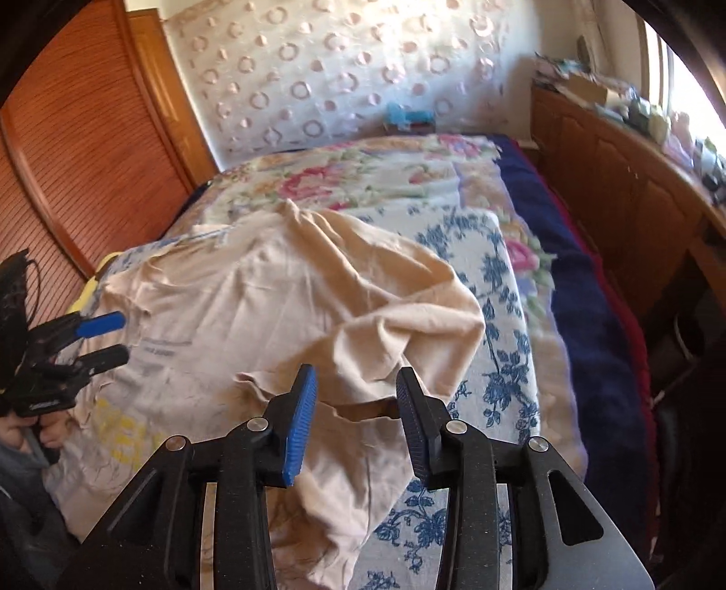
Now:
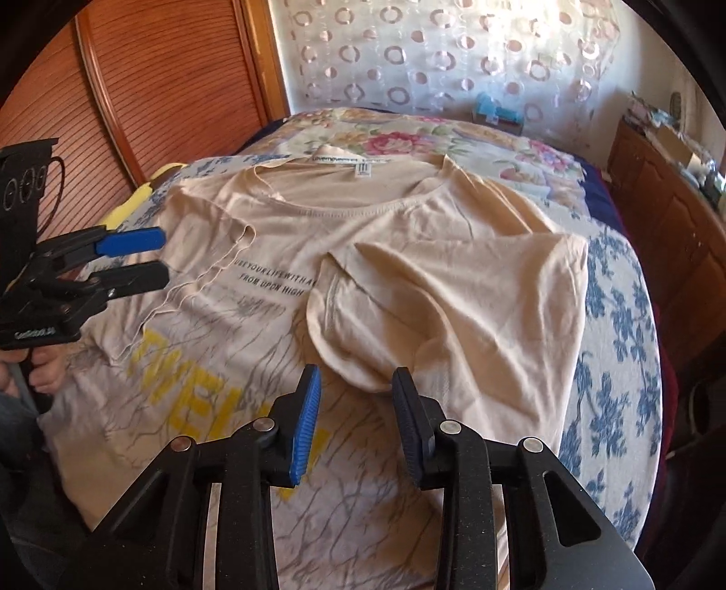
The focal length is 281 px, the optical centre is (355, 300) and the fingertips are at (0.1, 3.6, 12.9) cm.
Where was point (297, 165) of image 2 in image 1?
[179, 248]
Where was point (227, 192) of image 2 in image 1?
[137, 283]
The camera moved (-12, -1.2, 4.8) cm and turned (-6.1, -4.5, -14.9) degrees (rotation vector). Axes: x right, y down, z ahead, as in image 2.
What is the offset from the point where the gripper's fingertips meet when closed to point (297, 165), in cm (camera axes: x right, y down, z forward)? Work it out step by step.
Same point in image 1: (179, 248)
Lens distortion: too large to triangulate
Depth by eye ≈ 28.7 cm
Right of the camera ≈ -6.6 cm
Down from the camera ≈ -15.3 cm
From the fingertips = (right, down, depth) - fingertips = (-6.6, -15.3, 28.7) - (0.1, 3.6, 12.9) = (-6.7, -18.9, 15.8) cm
If I closed now, would that point be between the fingertips? no
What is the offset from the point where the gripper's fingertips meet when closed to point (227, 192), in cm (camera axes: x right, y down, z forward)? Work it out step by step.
Same point in image 1: (137, 283)
Lens distortion: too large to triangulate
Depth by eye ≈ 27.7 cm
Right of the camera ≈ -14.5 cm
Down from the camera ≈ -12.2 cm
From the fingertips = (right, down, depth) - fingertips = (-14.5, -12.2, 27.7) - (0.1, 3.6, 12.9) = (-14.6, -15.8, 14.8) cm
If I closed now, would that point be between the fingertips? no
